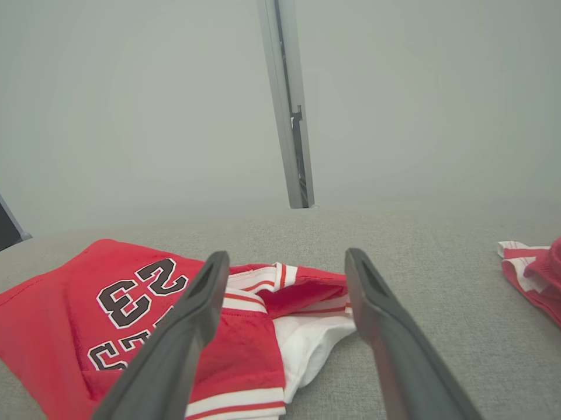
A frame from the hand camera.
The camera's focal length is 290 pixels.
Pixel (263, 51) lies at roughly 26.0 inches from the camera.
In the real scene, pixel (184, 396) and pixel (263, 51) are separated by 28.1 inches, point to point.
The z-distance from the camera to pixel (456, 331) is 8.7 inches.
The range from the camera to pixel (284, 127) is 28.6 inches.
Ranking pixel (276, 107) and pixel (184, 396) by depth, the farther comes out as pixel (276, 107).
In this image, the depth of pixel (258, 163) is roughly 30.2 inches.
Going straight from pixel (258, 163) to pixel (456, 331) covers 24.5 inches.
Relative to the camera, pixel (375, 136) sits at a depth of 27.3 inches.
